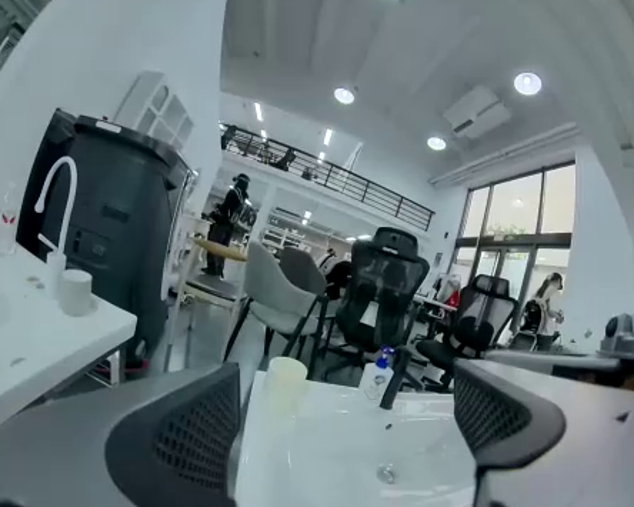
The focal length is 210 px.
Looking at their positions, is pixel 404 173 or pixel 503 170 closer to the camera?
pixel 503 170

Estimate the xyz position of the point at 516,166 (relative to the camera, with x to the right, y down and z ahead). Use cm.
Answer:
(463.5, -213.8, 363.4)

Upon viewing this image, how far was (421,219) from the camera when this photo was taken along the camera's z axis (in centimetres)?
600.4

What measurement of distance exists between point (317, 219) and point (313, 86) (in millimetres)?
3985

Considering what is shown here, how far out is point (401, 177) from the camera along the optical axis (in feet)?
19.929

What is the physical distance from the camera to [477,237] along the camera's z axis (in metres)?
4.615

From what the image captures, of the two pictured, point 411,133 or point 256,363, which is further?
point 411,133

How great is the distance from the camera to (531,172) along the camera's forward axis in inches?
133.19

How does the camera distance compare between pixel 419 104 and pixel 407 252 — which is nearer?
pixel 407 252

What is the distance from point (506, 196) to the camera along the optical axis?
406.2 cm

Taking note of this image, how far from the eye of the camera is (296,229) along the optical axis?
6.900 m

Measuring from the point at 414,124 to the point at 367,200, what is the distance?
8.738 ft

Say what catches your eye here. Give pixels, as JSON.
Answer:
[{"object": "counter", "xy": [347, 467]}]

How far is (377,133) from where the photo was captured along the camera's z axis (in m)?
5.776

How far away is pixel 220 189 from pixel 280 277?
6363mm

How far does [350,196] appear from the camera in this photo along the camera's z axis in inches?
240.67

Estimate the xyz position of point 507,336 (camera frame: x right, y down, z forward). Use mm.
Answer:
(3496, 1571, 2937)

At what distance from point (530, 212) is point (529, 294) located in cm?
185.5
